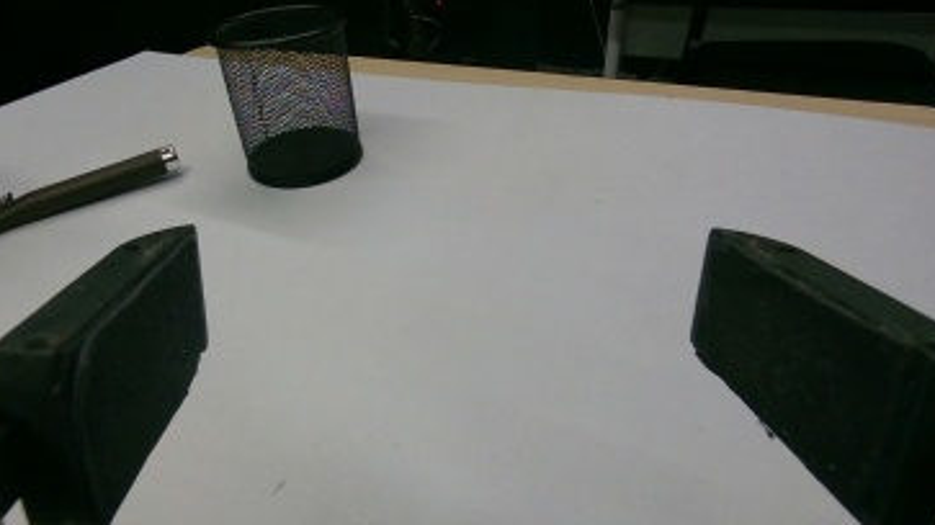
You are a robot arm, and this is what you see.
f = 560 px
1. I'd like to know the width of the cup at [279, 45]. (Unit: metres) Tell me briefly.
The cup at [279, 45] measures 0.074 metres across.
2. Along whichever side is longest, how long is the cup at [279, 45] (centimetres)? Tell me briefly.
At full length, the cup at [279, 45] measures close to 12.8 centimetres.
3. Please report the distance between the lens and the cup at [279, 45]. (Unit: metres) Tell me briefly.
The camera is separated from the cup at [279, 45] by 0.318 metres.
